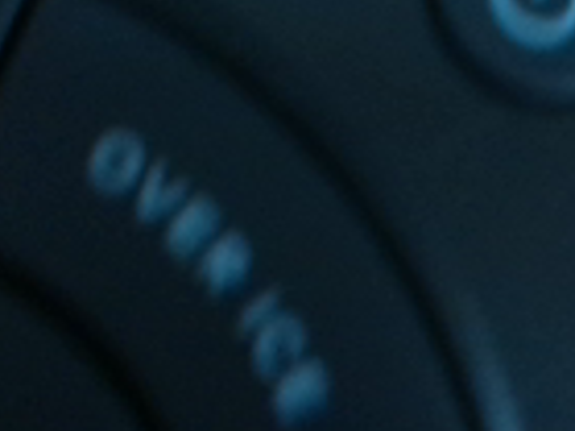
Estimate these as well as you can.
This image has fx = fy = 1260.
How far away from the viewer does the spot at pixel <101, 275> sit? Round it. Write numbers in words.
Two inches

